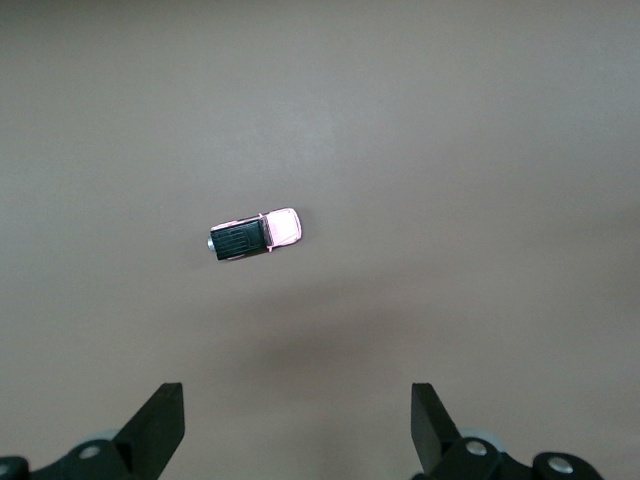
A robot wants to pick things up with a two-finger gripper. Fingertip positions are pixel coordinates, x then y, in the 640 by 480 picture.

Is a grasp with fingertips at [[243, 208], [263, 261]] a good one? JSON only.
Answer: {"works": true}

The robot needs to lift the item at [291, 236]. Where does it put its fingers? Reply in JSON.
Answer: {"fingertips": [[249, 210], [262, 257]]}

